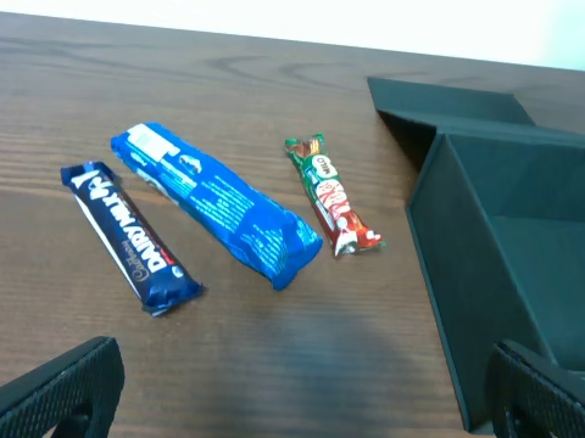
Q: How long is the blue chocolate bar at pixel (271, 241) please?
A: 166 millimetres
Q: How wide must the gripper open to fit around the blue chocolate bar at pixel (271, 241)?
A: 41 millimetres
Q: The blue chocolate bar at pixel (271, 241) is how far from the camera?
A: 256 millimetres
